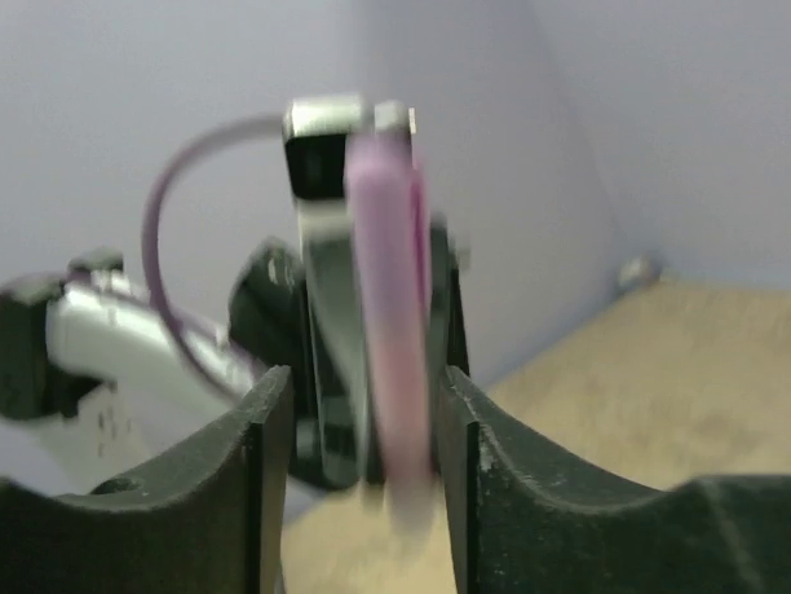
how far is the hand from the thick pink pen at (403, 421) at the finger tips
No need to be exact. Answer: Close to 17 millimetres.
